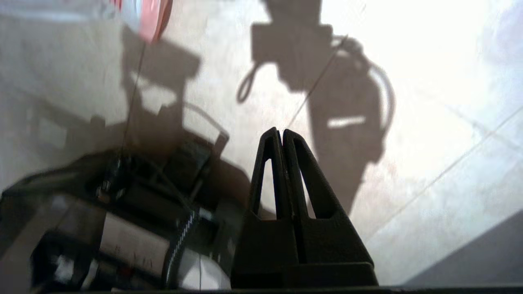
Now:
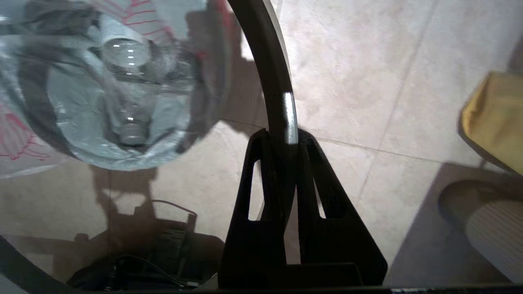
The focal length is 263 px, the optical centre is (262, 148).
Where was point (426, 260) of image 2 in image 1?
[471, 279]
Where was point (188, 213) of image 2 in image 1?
[220, 132]
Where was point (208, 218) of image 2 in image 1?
[240, 146]
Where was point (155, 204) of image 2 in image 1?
[185, 108]
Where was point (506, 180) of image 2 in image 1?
out of view
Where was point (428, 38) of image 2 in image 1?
out of view
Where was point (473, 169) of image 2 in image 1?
out of view
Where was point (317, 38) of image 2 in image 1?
out of view
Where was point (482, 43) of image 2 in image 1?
out of view
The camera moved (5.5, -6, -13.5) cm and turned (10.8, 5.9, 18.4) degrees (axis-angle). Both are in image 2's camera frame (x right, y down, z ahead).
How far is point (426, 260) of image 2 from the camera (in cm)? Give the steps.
Match in image 1: (471, 279)
Lens distortion: small
Corrected for the turn = (471, 279) rotated by (-10.8, -5.9, -18.4) degrees = (484, 260)
Parallax in x = 484 - 426 = 58 px
Pixels from centre = 484 - 262 = 222 px
Depth = (focal length * move right - pixels from centre * move ahead) / parallax = (263 * 5.5 - 222 * (-13.5)) / 58 = (1446.5 - (-2997)) / 58 = 4443.5 / 58 = 76.6 cm
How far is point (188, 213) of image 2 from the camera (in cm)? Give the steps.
Match in image 1: (220, 132)
Lens distortion: small
Corrected for the turn = (220, 132) rotated by (-10.8, -5.9, -18.4) degrees = (196, 200)
Parallax in y = 200 - 213 = -13 px
Pixels from centre = 200 - 148 = 52 px
Depth = (focal length * move down - pixels from centre * move ahead) / parallax = (263 * (-6) - 52 * (-13.5)) / (-13) = (-1578 - (-702)) / (-13) = -876 / (-13) = 67.4 cm
